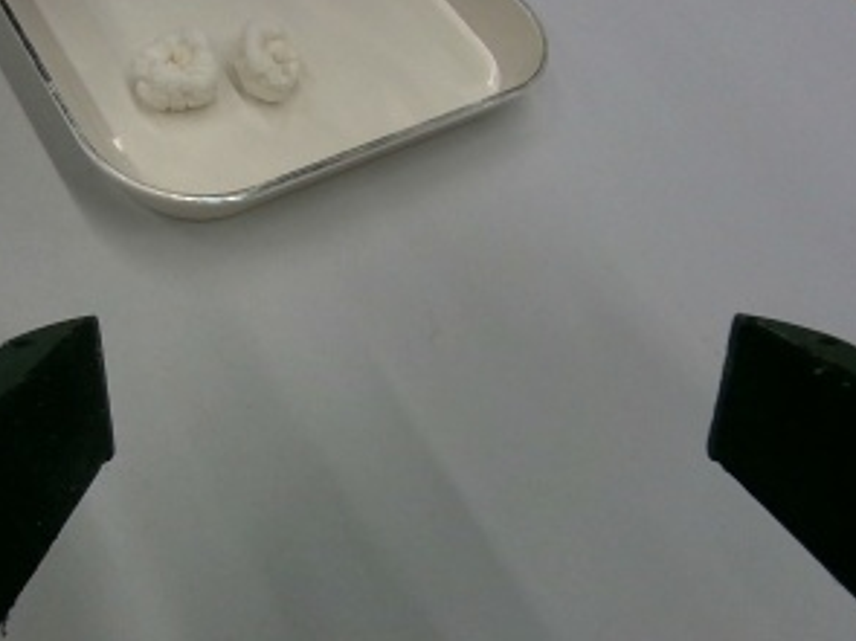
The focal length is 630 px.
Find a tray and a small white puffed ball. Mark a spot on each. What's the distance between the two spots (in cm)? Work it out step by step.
Tray: pixel (416, 36), depth ≈ 21.3 cm
Small white puffed ball: pixel (172, 65), depth ≈ 16.7 cm
Offset across the image ≈ 7.4 cm
Depth offset = 21.3 − 16.7 = 4.6 cm
Straight-line distance = √(offset across the image² + depth offset²) = √(7.4² + 4.6²) = 8.7 cm
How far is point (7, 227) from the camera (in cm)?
14.9
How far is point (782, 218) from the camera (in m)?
0.22
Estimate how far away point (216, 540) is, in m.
0.13
